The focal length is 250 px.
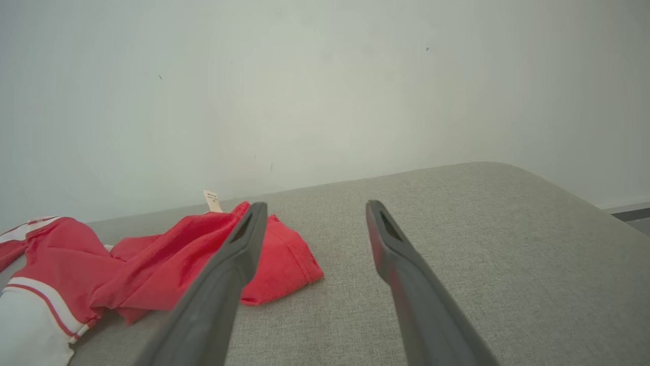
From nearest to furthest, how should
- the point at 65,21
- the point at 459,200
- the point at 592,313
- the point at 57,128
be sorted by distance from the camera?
the point at 592,313 < the point at 459,200 < the point at 65,21 < the point at 57,128

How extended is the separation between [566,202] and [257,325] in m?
0.41

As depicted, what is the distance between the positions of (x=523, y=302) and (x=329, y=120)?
1.618 feet

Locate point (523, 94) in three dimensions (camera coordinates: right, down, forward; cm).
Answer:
(44.3, -24.5, 54.7)

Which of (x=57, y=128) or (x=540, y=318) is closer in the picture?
(x=540, y=318)

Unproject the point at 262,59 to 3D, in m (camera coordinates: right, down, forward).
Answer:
(-0.139, -0.307, 0.527)

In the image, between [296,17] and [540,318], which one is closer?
[540,318]

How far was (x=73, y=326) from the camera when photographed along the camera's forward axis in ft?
0.72

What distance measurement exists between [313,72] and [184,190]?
44.8cm

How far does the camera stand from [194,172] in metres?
0.64

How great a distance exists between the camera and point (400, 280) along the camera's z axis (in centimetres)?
7.8

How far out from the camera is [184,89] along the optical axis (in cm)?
55.2

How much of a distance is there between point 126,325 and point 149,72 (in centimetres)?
54.6

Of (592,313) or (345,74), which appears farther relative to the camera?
(345,74)

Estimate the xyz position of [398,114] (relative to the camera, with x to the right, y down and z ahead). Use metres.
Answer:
(0.165, -0.204, 0.571)

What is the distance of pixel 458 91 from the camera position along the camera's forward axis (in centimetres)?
54.7

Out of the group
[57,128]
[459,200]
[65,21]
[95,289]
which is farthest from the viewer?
[57,128]

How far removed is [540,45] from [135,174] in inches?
39.43

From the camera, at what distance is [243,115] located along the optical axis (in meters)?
0.57

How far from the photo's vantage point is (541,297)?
0.20 meters

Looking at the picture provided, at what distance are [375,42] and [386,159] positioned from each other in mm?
252

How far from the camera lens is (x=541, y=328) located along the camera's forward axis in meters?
0.18

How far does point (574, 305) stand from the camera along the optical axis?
0.19 m
